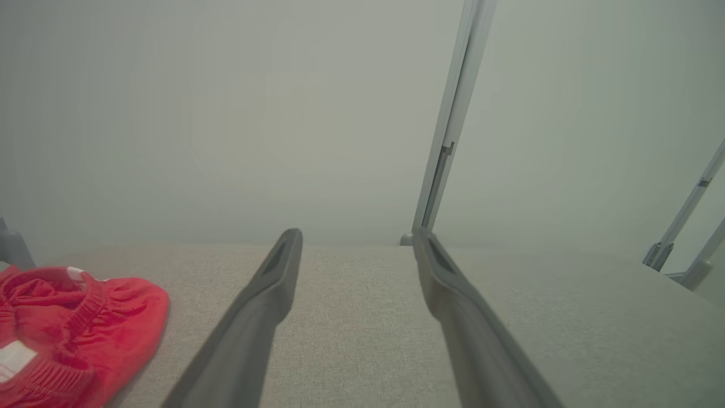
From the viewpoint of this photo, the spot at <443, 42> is 58.9 centimeters away.
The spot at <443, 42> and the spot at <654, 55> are 59.7 centimeters apart.
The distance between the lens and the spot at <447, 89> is 63.7 centimeters.
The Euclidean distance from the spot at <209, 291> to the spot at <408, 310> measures 23.3 centimeters.
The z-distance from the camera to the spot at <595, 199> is 85.6 centimeters.
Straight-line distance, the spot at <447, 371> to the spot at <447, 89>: 59.3 centimeters.
